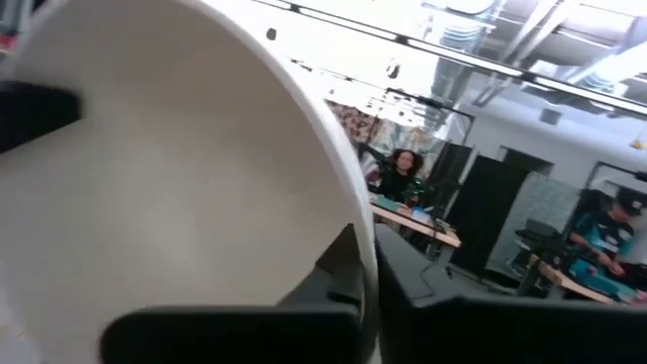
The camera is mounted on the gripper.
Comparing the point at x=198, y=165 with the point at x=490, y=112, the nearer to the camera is the point at x=198, y=165.
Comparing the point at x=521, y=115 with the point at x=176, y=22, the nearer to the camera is the point at x=176, y=22.
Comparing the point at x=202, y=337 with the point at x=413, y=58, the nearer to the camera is the point at x=202, y=337.
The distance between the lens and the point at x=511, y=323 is 1.4 inches.
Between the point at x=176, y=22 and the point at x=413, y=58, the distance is 151.1 inches.
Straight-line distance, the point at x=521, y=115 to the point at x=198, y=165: 149.8 inches.
